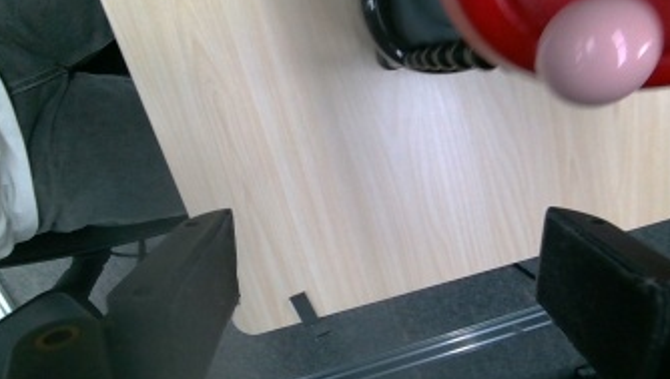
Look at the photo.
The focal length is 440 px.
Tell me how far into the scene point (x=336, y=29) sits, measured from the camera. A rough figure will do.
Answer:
About 44cm
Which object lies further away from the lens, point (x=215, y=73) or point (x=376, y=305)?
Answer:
Point (x=376, y=305)
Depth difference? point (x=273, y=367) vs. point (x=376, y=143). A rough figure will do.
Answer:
About 82cm
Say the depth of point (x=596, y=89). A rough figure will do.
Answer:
About 12cm
